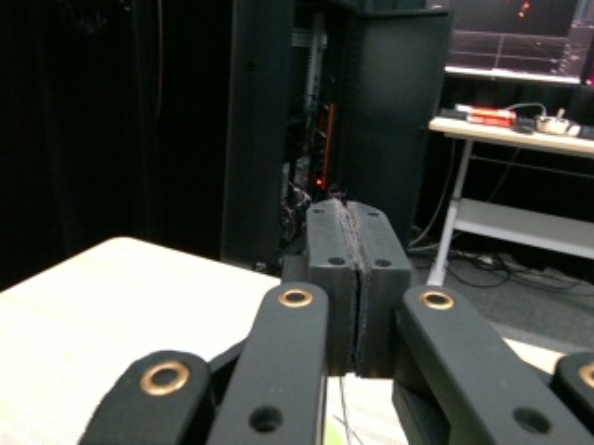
(1) Roughly how much farther back than pixel (62,114) is pixel (418,89)?
(1) 0.62 m
(2) 0.29 m
Solution: (2)
(2) Roughly how much farther back than pixel (231,43) is pixel (565,236)?
(1) 0.36 m
(2) 1.08 m
(3) 0.63 m
Solution: (1)
(3) Roughly how much farther back than pixel (487,28) is pixel (370,151)?
(1) 0.24 m
(2) 0.33 m
(3) 0.67 m
(4) 0.47 m
Solution: (2)
